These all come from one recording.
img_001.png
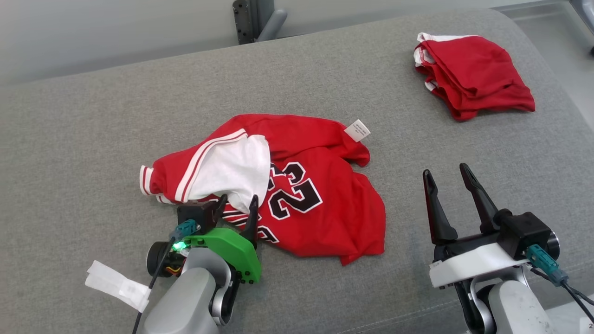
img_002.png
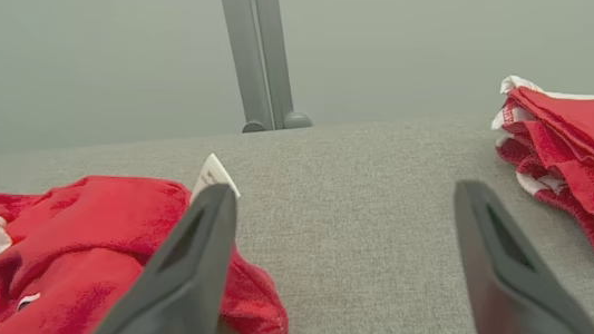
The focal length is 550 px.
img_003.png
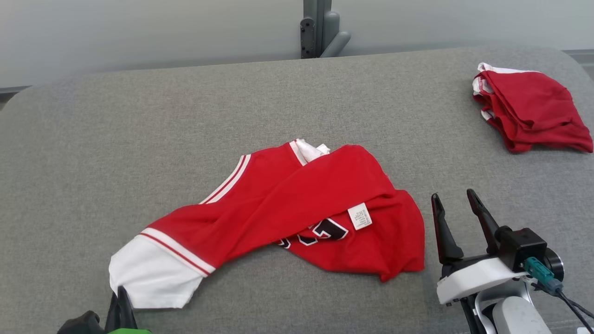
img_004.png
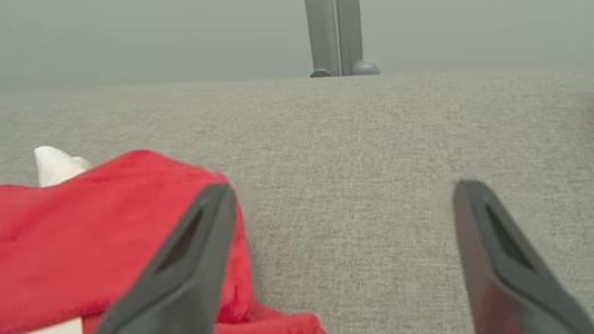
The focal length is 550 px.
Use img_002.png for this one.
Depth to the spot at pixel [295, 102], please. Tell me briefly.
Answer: Roughly 0.714 m.
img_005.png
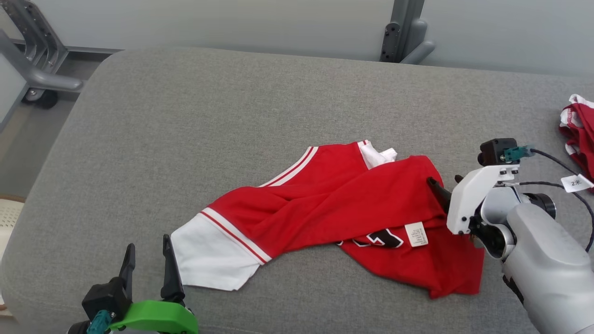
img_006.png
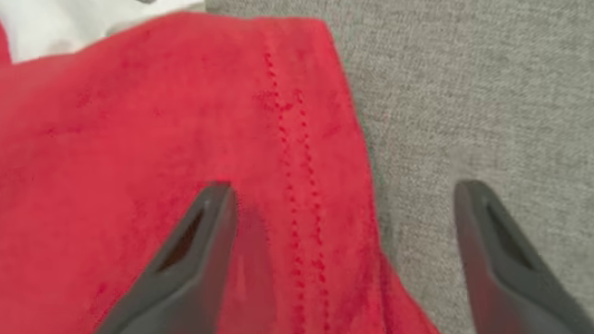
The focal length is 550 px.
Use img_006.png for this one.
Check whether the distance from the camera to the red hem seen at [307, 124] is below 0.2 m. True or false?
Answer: true
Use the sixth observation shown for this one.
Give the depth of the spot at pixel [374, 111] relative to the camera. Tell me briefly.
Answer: 0.148 m or so.
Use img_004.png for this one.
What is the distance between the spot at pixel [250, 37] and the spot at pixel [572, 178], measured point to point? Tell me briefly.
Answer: Best guess: 0.505 m.
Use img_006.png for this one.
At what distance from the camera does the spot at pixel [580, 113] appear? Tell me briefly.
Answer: 0.135 m, roughly.
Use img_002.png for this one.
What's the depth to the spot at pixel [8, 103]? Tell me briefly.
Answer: I'd estimate 0.750 m.
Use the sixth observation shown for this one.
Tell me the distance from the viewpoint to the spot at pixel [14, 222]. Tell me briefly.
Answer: Maybe 0.136 m.
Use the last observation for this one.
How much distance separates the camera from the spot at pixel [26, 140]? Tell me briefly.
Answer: Somewhere near 0.138 m.
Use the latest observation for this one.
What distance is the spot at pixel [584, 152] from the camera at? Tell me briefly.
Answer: I'd estimate 0.131 m.
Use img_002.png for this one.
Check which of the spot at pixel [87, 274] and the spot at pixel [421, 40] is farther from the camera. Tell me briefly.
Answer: It would be the spot at pixel [421, 40].
